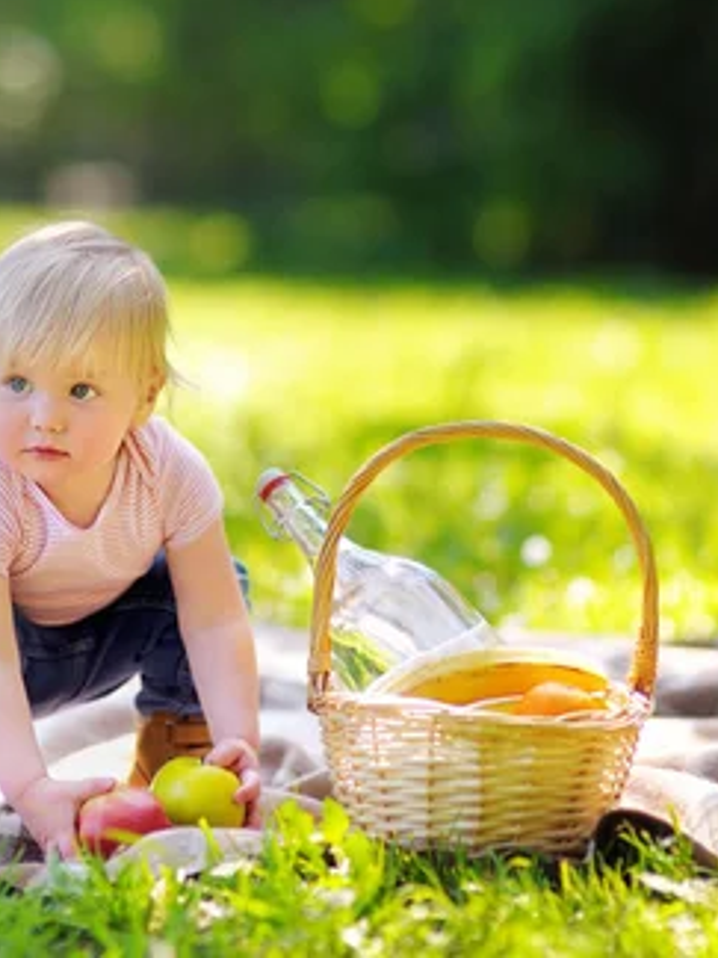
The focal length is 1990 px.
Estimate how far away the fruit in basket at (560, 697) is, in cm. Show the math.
Edges: (516, 701), (608, 701)
Real size ≈ 12.8 cm
Size in the image = 608 − 516 = 92 px
Distance = focal length × real size ÷ size in the image = 1990 × 12.8 ÷ 92 = 276.9 cm
